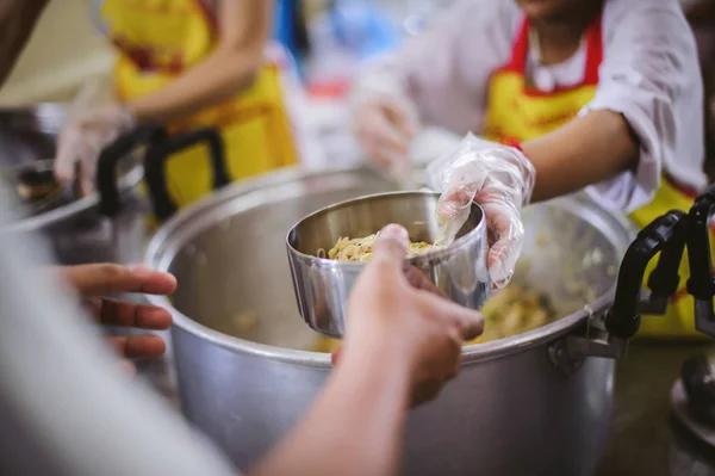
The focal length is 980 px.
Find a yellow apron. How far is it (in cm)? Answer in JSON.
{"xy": [557, 111], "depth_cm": 111.5}
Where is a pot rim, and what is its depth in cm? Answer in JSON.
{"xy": [323, 359], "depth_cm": 85.5}
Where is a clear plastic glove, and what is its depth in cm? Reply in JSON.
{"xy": [491, 192], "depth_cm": 88.7}
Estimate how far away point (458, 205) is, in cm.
86.0
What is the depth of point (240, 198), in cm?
127.2
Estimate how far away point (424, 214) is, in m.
0.901
